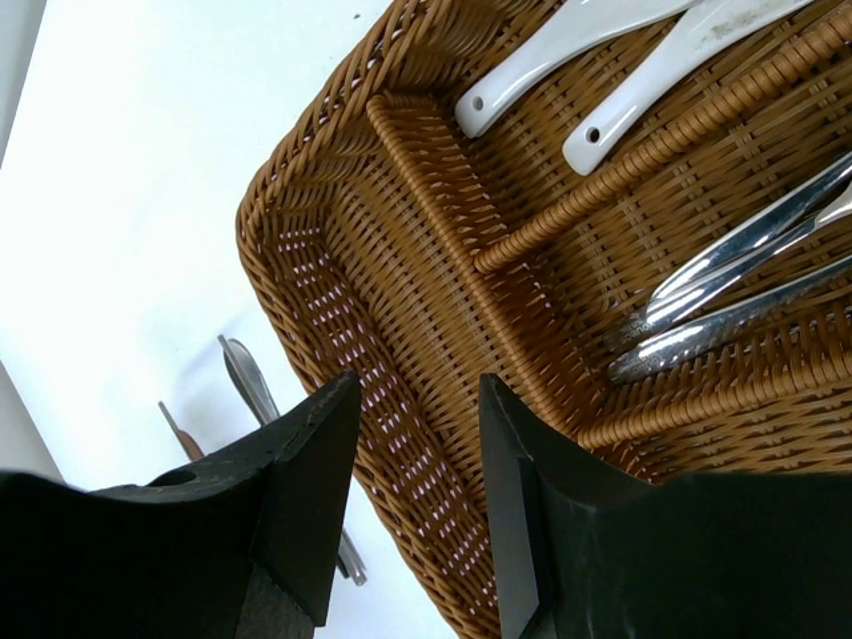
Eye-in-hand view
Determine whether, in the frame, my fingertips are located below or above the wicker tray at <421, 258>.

The fingertips appear below the wicker tray at <421, 258> in the frame.

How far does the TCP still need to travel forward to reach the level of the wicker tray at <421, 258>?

Measured along the approach axis, the fingertips are short of the wicker tray at <421, 258> by 13.2 cm.

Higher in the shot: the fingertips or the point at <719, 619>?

In the shot, the fingertips appear higher than the point at <719, 619>.

